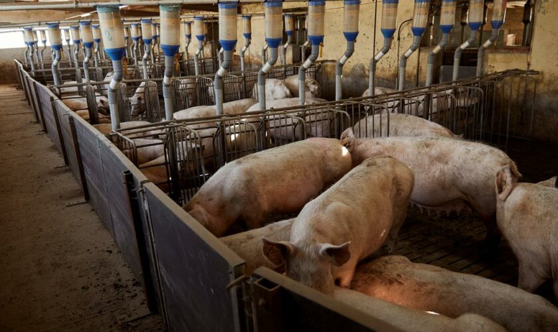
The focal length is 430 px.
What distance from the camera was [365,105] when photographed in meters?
5.91

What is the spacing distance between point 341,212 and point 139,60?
17859 mm

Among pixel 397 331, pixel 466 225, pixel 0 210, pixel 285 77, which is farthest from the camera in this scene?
pixel 285 77

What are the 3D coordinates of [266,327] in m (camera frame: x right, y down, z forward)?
(-0.05, 0.60, 1.61)

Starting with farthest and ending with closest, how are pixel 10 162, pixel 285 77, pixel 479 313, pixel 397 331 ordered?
pixel 285 77, pixel 10 162, pixel 479 313, pixel 397 331

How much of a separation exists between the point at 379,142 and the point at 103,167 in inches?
121

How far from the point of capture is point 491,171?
13.8 ft

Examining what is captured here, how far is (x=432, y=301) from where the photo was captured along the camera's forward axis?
2.94 meters

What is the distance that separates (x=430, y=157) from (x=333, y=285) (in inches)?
98.8

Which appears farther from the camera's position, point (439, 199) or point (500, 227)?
point (439, 199)

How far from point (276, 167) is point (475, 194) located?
2.04 metres

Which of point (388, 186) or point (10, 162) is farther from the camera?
point (10, 162)

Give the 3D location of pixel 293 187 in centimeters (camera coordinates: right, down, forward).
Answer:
(15, 23, 453)

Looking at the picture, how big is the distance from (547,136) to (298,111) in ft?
17.1

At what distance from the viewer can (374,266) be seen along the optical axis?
3307 mm

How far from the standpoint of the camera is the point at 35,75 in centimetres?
1441

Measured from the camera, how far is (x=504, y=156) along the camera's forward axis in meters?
4.30

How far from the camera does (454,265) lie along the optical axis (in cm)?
418

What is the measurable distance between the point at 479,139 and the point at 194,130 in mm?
4920

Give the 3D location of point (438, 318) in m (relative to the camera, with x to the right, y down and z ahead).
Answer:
(0.90, 0.86, 2.45)

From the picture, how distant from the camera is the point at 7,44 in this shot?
23281mm

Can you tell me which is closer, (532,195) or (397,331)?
(397,331)

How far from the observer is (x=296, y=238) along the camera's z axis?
10.0 ft
